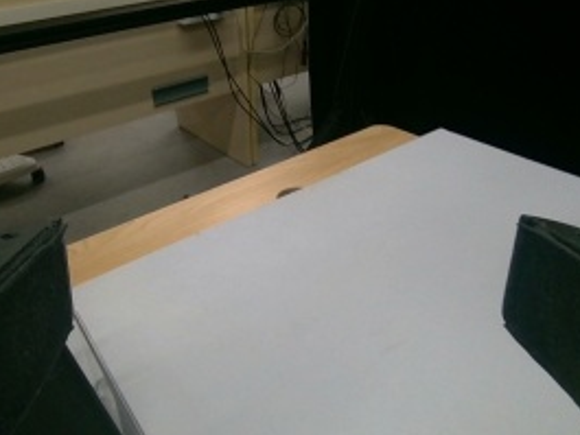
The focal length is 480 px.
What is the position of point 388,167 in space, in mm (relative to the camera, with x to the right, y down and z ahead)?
(118, -62, 596)

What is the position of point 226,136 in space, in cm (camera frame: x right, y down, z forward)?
(-26.5, -33.5, 193.9)

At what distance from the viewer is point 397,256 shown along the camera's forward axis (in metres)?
0.454

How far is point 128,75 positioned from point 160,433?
130.9 cm

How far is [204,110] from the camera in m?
1.989

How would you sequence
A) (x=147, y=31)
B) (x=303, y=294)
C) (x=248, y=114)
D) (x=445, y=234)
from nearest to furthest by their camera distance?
(x=303, y=294) → (x=445, y=234) → (x=147, y=31) → (x=248, y=114)

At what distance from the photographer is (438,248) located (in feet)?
1.528

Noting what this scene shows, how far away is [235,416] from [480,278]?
24.4 centimetres

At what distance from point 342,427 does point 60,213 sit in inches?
61.27

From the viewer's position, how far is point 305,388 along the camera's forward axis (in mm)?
334

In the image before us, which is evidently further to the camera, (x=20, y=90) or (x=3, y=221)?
(x=3, y=221)

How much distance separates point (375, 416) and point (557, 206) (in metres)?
0.333

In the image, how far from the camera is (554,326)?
3.44 inches

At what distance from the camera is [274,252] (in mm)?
455

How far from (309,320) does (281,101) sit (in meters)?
1.652

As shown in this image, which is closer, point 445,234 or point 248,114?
point 445,234

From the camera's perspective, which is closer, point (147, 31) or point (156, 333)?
point (156, 333)

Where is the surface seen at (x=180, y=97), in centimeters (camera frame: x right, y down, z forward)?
(-36.9, -40.5, 155.7)

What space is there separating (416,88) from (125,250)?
3.999 feet

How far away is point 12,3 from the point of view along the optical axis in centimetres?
107.6

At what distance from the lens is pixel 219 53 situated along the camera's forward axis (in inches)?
61.29

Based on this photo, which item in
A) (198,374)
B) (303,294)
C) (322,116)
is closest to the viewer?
(198,374)

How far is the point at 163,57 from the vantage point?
144.5 centimetres
